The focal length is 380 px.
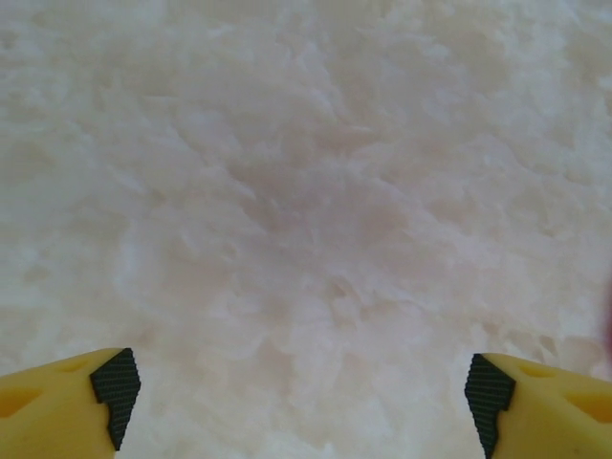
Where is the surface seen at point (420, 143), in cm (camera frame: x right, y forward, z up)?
(8.0, 25.0, 5.9)

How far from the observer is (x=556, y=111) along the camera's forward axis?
26.4 centimetres

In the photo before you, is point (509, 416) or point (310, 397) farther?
point (310, 397)

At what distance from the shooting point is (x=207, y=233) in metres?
0.225

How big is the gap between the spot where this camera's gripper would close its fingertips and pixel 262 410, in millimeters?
130

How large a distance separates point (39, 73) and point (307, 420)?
0.270 m

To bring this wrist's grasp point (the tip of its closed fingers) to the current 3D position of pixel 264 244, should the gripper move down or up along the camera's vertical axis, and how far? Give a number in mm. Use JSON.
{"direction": "up", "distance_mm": 27}

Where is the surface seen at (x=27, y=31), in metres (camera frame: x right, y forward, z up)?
(-0.179, 0.245, 0.133)

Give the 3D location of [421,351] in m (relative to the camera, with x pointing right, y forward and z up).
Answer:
(0.071, 0.219, -0.069)

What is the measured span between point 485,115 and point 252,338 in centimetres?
21.5

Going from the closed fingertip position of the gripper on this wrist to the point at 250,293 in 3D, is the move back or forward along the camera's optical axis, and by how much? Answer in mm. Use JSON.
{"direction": "forward", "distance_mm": 125}

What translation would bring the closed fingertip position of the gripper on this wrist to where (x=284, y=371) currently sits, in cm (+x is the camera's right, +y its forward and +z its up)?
(-0.9, 11.7, -4.4)

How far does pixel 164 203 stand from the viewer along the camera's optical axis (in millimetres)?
227

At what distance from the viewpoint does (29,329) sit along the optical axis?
20.5 cm

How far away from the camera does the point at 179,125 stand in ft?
0.783

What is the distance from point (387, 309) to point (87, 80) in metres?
0.239

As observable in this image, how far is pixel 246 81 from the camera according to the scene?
0.250 metres

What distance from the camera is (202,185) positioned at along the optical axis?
23.1 cm

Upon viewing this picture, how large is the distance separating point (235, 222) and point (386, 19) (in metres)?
0.185

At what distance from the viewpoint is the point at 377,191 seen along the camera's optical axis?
0.785 feet

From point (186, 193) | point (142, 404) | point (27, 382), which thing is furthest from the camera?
point (186, 193)

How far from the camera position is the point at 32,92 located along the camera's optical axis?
0.236 m

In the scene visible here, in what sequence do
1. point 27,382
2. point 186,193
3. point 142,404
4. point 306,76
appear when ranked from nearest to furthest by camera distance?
point 27,382 → point 142,404 → point 186,193 → point 306,76

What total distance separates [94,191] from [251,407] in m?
0.156

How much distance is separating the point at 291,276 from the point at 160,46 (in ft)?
0.582

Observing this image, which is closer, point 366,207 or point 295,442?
point 295,442

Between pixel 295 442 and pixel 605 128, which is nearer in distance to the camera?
pixel 295 442
